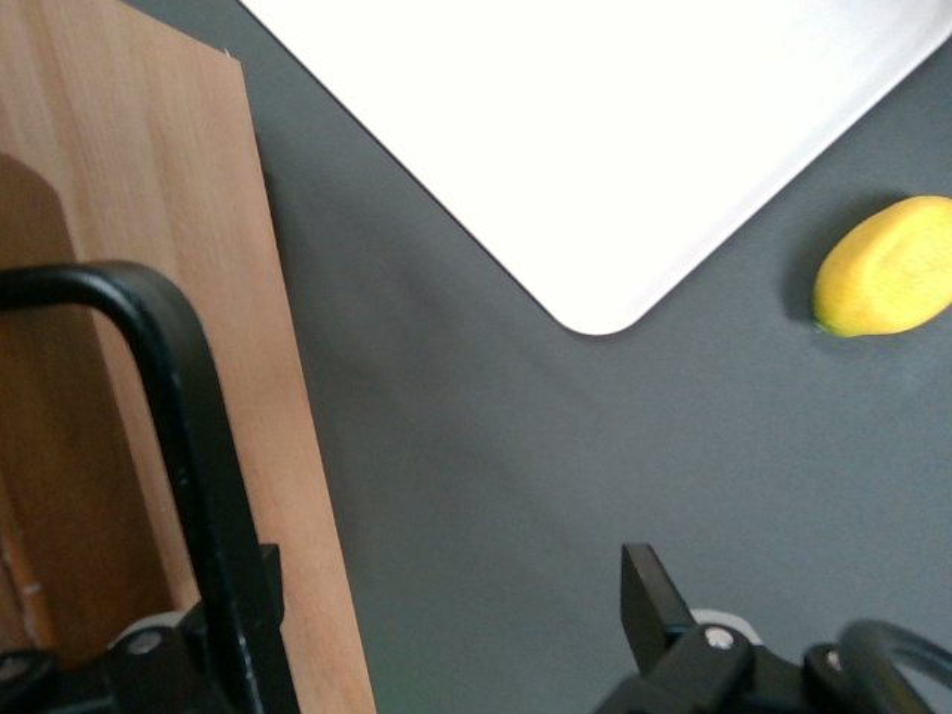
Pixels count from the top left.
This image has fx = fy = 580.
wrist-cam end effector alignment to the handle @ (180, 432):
Left: 0.043m, up: 0.047m
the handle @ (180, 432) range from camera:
0.101m
